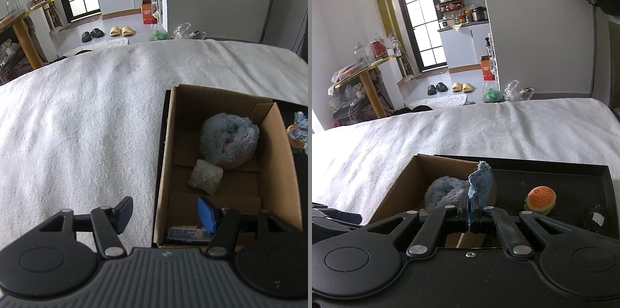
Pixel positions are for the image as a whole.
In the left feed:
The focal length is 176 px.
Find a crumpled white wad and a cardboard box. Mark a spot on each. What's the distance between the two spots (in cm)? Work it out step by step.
Crumpled white wad: pixel (206, 177), depth: about 20.2 cm
Cardboard box: pixel (284, 170), depth: about 16.7 cm
Offset across the image: about 8.8 cm
Depth offset = 20.2 - 16.7 = 3.5 cm
Straight-line distance = sqrt(offset across the image^2 + depth offset^2) = sqrt(8.8^2 + 3.5^2) = 9.5 cm
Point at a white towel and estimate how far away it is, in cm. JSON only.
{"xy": [73, 118], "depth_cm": 31.5}
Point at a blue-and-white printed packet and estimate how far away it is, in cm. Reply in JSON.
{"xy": [187, 233], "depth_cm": 15.6}
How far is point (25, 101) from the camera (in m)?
0.37
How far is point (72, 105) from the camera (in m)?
0.34
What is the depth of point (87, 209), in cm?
22.4
